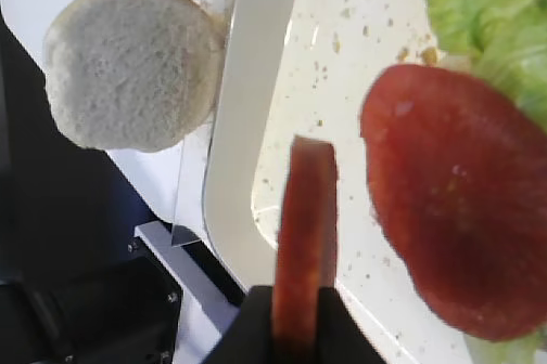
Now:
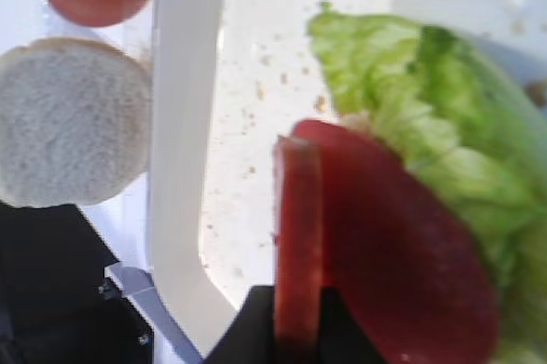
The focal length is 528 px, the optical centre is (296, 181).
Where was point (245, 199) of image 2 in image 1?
hidden
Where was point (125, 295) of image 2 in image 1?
[154, 254]
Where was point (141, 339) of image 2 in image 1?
[170, 297]
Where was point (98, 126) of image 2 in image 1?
[165, 74]
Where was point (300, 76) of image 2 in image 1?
[383, 28]
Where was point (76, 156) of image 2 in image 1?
[142, 102]
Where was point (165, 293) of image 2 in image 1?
[217, 241]
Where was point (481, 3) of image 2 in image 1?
out of view
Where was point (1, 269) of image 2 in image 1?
[18, 228]
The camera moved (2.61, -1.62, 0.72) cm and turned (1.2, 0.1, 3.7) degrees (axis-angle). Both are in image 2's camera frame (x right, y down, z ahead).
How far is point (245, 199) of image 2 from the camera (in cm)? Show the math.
In image 1: hidden, so can't triangulate
Estimated depth ~ 22.9 cm
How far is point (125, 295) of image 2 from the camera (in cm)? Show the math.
In image 1: (154, 254)
Lens distortion: small
Without the rotation = (154, 254) rotated by (-1.2, -0.1, -3.7) degrees = (158, 274)
Shift in x = 158 - 125 = 33 px
Pixels from centre = 158 - 296 = -138 px
Depth = (focal length * move right - pixels from centre * move ahead) / shift = (528 * 2.61 - (-138) * 0.72) / 33 = (1378.08 - (-99.36)) / 33 = 1477.44 / 33 = 44.8 cm
